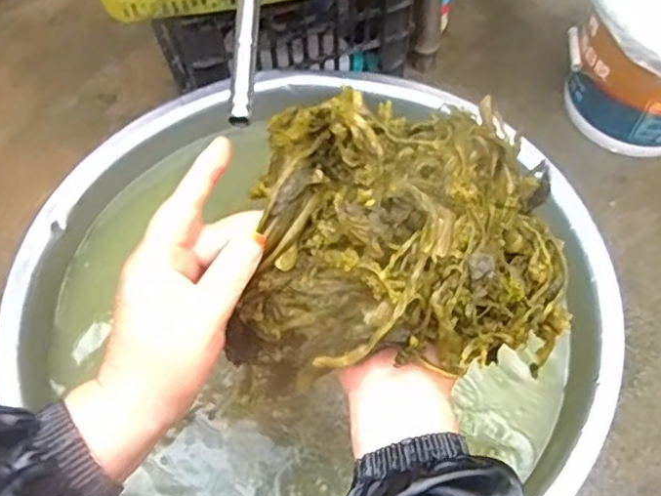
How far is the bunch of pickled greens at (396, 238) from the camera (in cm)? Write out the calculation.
Opposite edges: (227, 327), (569, 325)
Actual span ≈ 20.4 cm
Span in pixels = sqrt((569 - 227)^2 + (327 - 325)^2) = 342 px
Focal length ≈ 660 px
Depth = focal length * actual span / span in pixels = 660 * 20.4 / 342 = 39.4 cm
